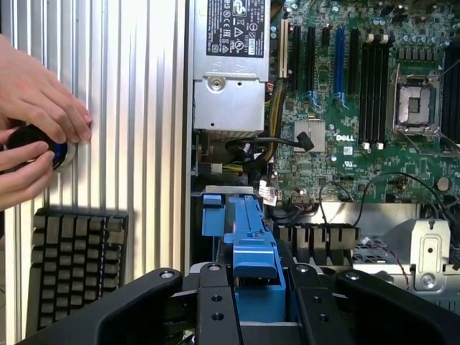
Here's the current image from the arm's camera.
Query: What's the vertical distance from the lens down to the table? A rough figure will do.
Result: The camera is at 0.42 meters.
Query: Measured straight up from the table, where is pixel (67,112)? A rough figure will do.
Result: It's 0.04 meters up.
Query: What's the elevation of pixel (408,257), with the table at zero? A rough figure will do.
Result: It's 0.09 meters up.
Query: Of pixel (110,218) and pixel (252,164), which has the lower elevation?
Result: It's pixel (110,218).
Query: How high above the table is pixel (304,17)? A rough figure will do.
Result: It's 0.02 meters up.
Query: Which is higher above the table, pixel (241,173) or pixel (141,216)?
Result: Pixel (241,173) is higher.
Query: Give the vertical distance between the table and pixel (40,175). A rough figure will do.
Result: Its height is 0.07 meters.
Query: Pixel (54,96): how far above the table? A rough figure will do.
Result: Its height is 0.05 meters.
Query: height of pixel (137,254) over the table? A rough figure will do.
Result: Its height is 0.00 meters.
